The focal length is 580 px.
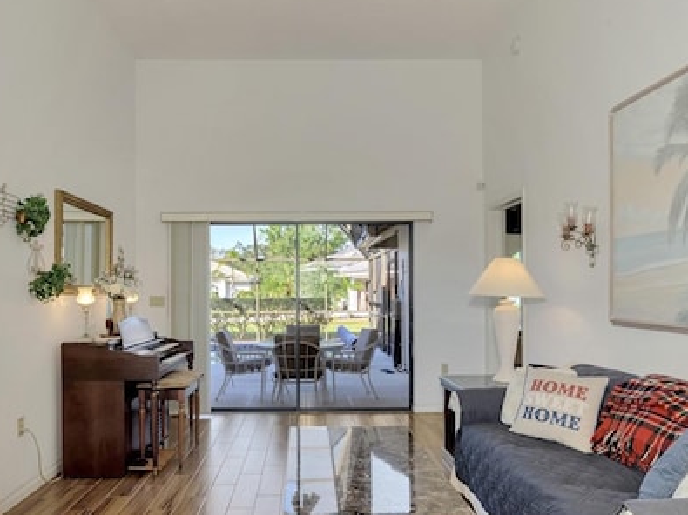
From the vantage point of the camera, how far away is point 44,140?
3805 mm

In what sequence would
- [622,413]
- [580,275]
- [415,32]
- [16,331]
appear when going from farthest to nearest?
[415,32] > [580,275] > [16,331] > [622,413]

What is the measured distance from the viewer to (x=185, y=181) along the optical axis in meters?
5.97

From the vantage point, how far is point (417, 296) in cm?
612

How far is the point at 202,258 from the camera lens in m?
5.96

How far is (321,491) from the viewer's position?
7.35ft

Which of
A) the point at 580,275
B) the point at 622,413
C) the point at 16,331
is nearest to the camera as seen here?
the point at 622,413

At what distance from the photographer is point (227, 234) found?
20.1 ft

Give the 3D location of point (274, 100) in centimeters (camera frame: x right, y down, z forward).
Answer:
(-74, -164, 607)

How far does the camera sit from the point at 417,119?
6.16 meters

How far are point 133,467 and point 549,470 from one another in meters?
2.81

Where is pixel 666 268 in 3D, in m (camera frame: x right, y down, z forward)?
(1.59, 0.06, 2.99)

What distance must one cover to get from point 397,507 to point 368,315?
4297 mm

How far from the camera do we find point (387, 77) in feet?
20.2

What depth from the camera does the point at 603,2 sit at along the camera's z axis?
3727mm

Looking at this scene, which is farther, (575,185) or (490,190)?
(490,190)

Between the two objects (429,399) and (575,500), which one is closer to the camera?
(575,500)

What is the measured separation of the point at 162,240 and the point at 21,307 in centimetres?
258

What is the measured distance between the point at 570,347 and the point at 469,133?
287 centimetres

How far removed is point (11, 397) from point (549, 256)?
3.82m

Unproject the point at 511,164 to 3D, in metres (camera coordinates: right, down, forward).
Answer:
(1.48, -0.83, 5.35)

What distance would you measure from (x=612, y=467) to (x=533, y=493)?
49 cm

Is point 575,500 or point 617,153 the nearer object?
point 575,500
